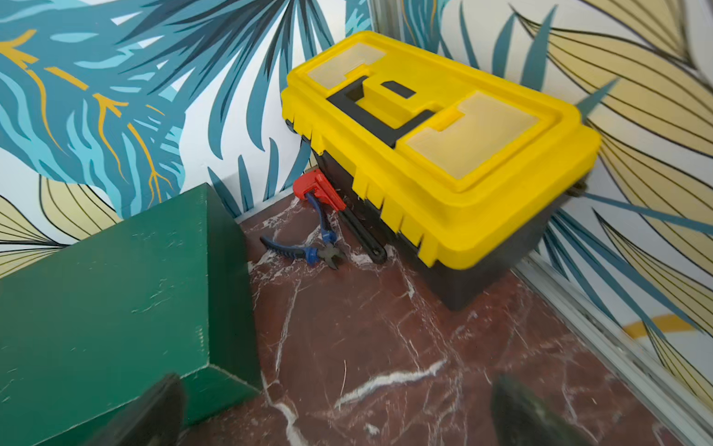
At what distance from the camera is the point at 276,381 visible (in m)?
0.376

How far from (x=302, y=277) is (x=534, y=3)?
385mm

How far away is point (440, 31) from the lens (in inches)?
15.71

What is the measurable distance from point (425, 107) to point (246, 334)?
323mm

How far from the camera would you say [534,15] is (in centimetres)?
27.8

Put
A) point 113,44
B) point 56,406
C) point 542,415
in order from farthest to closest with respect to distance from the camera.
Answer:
point 113,44
point 56,406
point 542,415

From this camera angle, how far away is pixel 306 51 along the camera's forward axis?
463 millimetres

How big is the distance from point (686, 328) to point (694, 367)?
44 mm

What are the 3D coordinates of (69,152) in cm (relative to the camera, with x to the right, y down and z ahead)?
(-39.7, -9.1, 39.8)

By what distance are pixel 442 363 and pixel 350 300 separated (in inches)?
5.03

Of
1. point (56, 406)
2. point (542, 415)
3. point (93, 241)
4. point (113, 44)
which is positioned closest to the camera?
point (542, 415)

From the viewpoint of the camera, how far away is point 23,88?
1.112 feet

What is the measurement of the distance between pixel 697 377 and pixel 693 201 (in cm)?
18.7

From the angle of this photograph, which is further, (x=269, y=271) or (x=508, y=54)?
(x=269, y=271)

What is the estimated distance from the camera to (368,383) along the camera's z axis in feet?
1.165

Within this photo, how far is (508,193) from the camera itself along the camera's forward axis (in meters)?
0.257

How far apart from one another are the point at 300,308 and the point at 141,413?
356 mm

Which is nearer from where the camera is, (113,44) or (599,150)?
(599,150)

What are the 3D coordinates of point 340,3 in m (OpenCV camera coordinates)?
(-0.025, -0.299, 0.443)

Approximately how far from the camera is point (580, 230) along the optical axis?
0.360 meters

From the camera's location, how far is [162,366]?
28.5cm

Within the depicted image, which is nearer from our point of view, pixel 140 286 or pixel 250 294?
pixel 140 286

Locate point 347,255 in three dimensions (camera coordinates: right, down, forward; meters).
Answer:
(-0.015, 0.043, 0.455)
